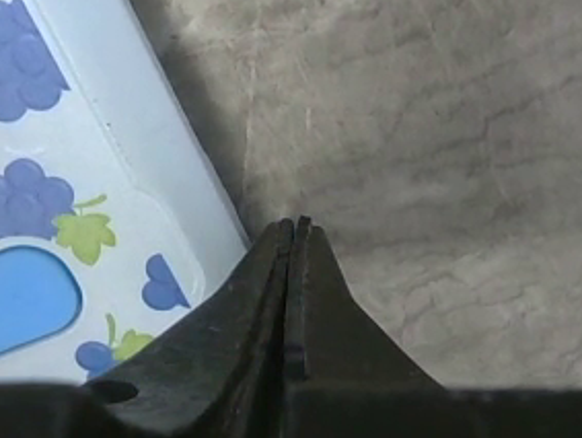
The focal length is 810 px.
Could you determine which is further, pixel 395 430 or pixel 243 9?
pixel 243 9

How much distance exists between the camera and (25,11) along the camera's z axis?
125 mm

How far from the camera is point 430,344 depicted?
0.169m

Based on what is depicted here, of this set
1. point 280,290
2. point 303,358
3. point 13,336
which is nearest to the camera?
point 303,358

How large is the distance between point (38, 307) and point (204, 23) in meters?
0.061

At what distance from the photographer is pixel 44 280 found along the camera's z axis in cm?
14.9

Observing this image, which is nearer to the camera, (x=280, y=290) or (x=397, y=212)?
(x=280, y=290)

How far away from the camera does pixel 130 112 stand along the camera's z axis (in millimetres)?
134

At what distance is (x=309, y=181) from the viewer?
151 millimetres

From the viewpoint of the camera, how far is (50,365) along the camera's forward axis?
0.158 metres

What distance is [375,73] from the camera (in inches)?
5.51

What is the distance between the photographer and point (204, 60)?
0.139 metres

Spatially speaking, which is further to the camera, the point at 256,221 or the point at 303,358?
the point at 256,221

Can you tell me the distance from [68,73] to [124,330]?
0.165ft

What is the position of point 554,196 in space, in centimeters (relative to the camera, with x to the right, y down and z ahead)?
(5.0, -0.4, 15.1)

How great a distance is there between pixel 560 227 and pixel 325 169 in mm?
47

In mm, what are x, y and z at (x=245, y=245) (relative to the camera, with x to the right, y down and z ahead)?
(-8, 5, 149)

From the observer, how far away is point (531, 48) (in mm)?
137

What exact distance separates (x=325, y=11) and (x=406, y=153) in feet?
0.100

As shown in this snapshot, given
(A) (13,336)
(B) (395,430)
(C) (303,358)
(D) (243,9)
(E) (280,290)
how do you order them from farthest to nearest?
1. (A) (13,336)
2. (D) (243,9)
3. (E) (280,290)
4. (C) (303,358)
5. (B) (395,430)

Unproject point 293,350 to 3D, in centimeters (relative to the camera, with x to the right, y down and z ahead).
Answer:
(0.0, 1.4, 8.9)

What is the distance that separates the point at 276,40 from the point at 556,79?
0.163 feet

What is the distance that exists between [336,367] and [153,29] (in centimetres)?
7.7
